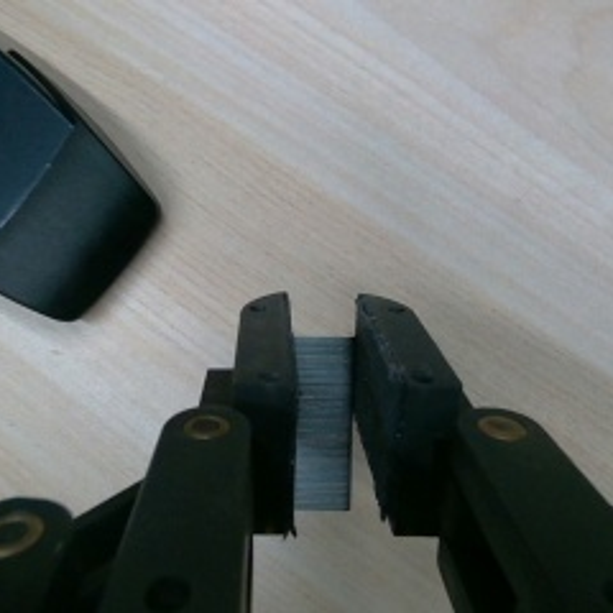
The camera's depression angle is 84°.
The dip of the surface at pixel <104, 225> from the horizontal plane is 29°.
